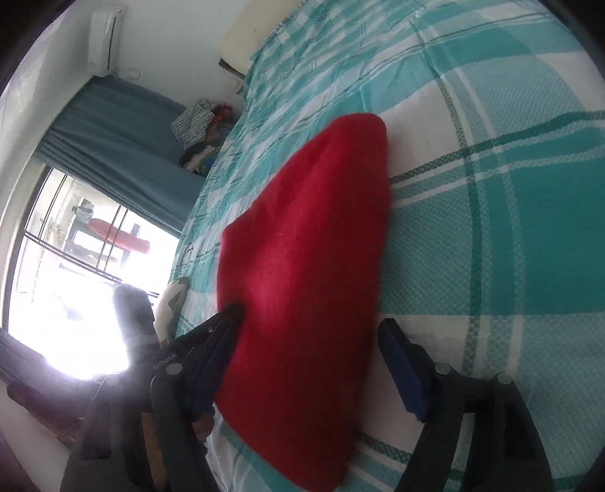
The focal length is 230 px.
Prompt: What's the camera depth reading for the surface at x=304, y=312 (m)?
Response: 0.117 m

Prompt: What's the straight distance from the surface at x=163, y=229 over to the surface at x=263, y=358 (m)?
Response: 2.022 m

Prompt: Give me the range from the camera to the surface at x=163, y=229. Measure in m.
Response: 1.720 m

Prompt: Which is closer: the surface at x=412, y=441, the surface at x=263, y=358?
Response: the surface at x=412, y=441

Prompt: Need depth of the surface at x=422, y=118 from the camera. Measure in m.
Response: 0.126 m

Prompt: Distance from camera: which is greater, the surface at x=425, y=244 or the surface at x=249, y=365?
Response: the surface at x=249, y=365

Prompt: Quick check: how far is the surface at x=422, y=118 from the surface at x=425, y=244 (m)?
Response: 0.095 m

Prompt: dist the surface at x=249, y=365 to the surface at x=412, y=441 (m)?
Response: 0.105 m

